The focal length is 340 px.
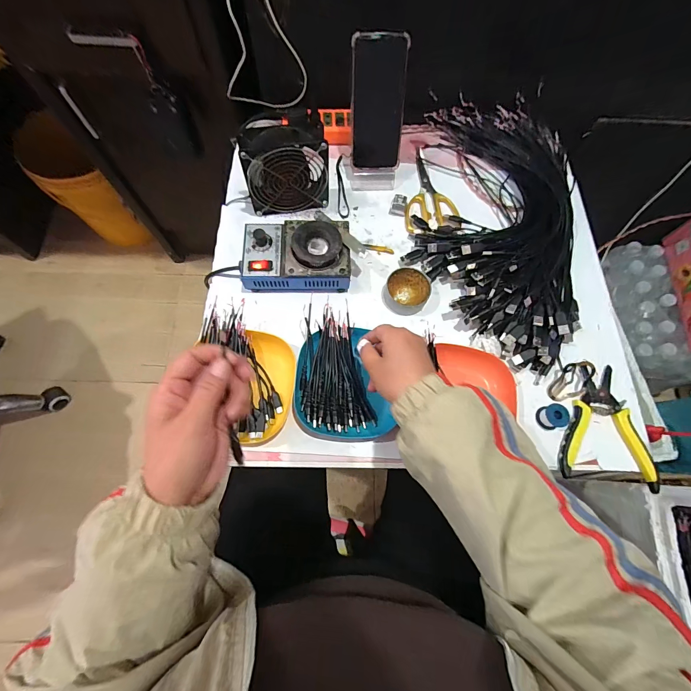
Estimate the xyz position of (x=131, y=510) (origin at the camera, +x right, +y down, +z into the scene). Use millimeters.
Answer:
(-155, 119, 247)

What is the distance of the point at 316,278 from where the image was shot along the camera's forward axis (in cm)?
47.2

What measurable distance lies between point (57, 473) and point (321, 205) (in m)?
0.975

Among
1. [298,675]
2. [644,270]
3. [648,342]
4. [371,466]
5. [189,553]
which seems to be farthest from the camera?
[644,270]

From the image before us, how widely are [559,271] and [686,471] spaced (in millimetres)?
591

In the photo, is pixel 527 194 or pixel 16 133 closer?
pixel 527 194

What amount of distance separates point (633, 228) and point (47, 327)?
1.551 m

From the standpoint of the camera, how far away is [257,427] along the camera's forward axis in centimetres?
42.1

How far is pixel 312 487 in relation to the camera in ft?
1.762

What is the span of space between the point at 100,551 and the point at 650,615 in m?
0.377

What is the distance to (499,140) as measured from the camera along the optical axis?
0.589m

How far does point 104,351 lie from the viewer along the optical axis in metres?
0.988

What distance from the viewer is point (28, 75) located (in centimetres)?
57.0

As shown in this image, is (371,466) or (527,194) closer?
(371,466)

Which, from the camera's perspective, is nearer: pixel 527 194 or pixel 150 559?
pixel 150 559

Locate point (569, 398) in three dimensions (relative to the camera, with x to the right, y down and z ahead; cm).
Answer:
(30.1, 7.1, 46.1)

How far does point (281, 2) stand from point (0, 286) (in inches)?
43.92

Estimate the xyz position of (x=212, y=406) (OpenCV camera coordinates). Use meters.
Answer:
(-0.106, 0.048, 0.272)

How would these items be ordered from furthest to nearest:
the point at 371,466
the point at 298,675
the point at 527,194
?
the point at 527,194 → the point at 371,466 → the point at 298,675

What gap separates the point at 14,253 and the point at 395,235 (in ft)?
4.041

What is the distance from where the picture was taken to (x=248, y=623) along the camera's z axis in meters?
0.250

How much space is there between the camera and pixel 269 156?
46.0cm

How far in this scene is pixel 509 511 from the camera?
10.99 inches
